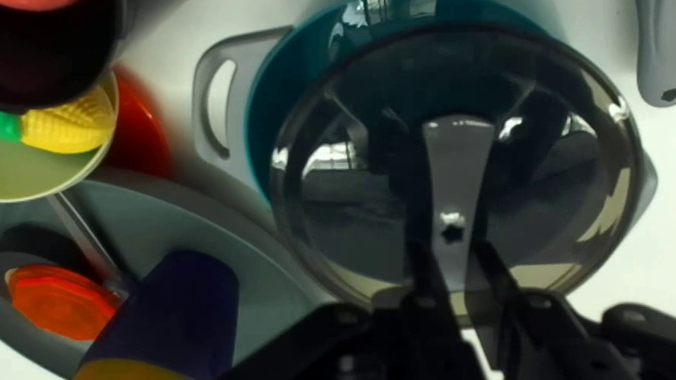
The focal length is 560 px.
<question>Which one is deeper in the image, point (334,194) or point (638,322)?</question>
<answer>point (334,194)</answer>
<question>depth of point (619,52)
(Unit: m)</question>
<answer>0.23 m</answer>
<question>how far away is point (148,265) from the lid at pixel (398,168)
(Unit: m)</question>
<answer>0.22 m</answer>
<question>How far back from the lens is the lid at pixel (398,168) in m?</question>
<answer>0.17 m</answer>
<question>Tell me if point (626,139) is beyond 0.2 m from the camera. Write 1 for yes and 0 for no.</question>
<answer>0</answer>
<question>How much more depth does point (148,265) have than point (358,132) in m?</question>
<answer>0.18 m</answer>
